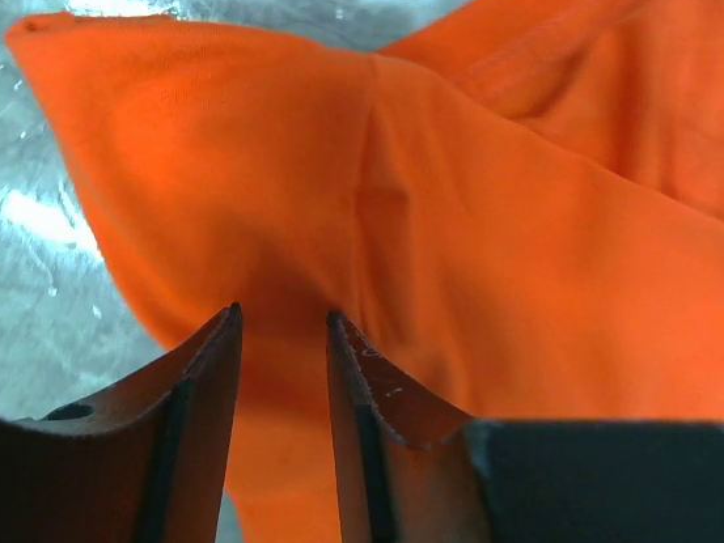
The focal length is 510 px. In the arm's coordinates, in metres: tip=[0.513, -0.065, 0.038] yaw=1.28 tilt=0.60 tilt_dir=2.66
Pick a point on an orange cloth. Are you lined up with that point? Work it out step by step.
Orange cloth: pixel (495, 187)
Going straight down, the gripper lands at: (279, 306)
Gap right in the image: about 0.064 m
Gap up in the image: about 0.036 m
Image right, in the arm's axes = (cos(yaw), sin(yaw)) = (cos(1.28), sin(1.28)) = (0.287, 0.958)
Image up, in the arm's axes = (-sin(yaw), cos(yaw)) = (-0.958, 0.287)
Move = gap right * image right + gap up * image up = 0.064 * (0.287, 0.958) + 0.036 * (-0.958, 0.287) = (-0.016, 0.072) m
New position = tip + move = (0.513, -0.065) + (-0.016, 0.072) = (0.497, 0.007) m
Distance to move = sqrt((-0.016)^2 + 0.072^2) = 0.074 m
Lined up (within 0.02 m)? 0.074 >= 0.02, so no
